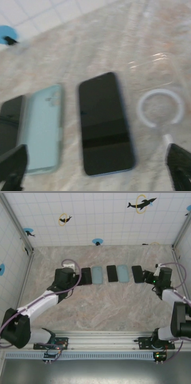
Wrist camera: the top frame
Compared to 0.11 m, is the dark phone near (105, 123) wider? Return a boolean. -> False
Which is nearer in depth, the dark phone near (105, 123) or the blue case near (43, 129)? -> The dark phone
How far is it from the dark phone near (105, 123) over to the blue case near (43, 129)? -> 0.114 m
